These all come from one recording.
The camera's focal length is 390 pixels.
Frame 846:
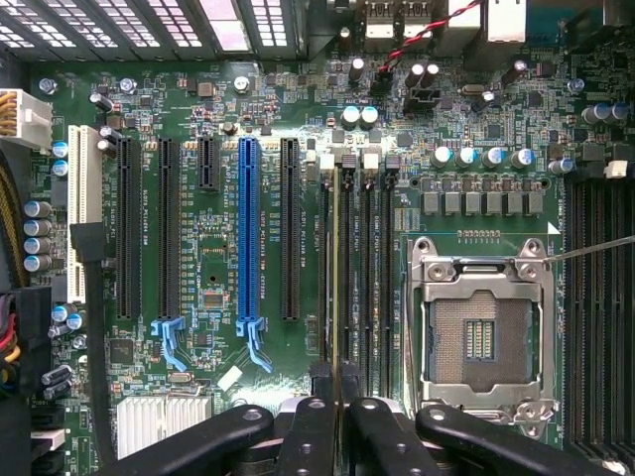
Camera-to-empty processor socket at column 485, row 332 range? 19.6 cm.
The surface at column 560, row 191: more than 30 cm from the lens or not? no
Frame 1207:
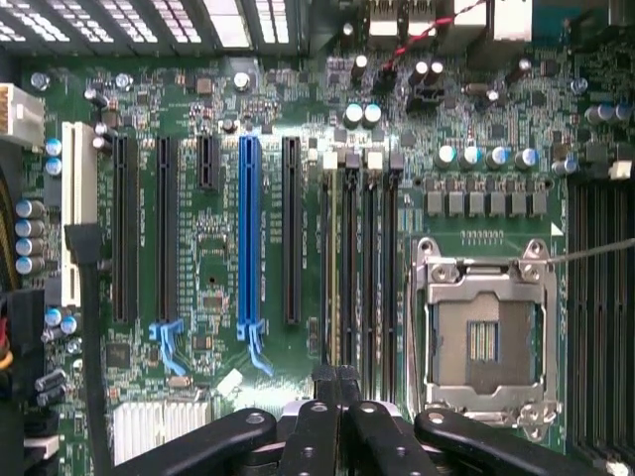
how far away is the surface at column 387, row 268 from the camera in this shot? I'd say 19.3 cm.
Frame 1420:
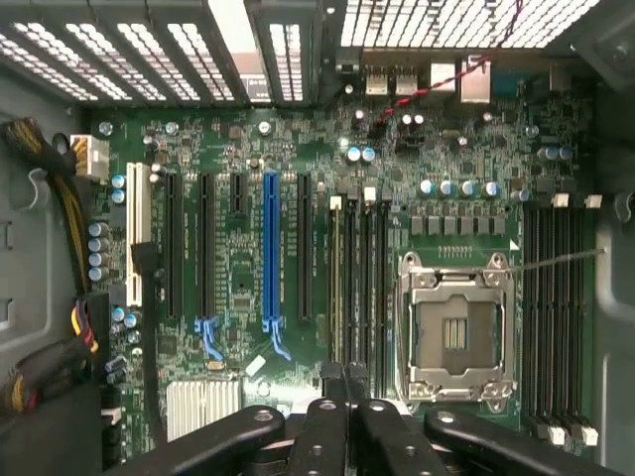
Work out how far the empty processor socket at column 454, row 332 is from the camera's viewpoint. Around 24.6 cm.
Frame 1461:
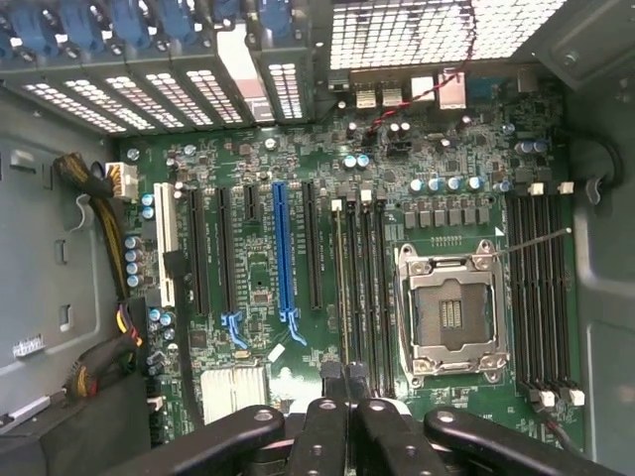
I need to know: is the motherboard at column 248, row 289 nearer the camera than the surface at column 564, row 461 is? no
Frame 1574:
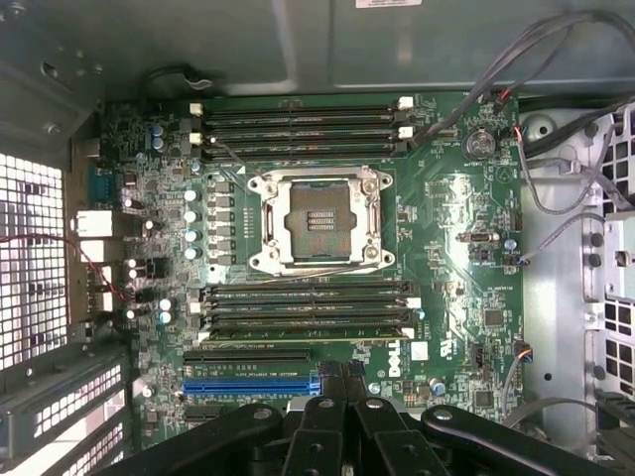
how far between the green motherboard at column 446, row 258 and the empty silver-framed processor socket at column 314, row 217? I'd say 9.8 cm.
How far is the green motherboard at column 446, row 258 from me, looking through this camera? I'd say 27.9 cm.
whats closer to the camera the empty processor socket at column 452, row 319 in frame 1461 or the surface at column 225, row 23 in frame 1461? The surface at column 225, row 23 in frame 1461.
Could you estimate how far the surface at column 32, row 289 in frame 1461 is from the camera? It's about 20.1 cm away.
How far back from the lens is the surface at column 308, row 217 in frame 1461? Looks like 27.2 cm.
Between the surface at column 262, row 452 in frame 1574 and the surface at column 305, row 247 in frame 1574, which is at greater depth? Looks like the surface at column 305, row 247 in frame 1574.
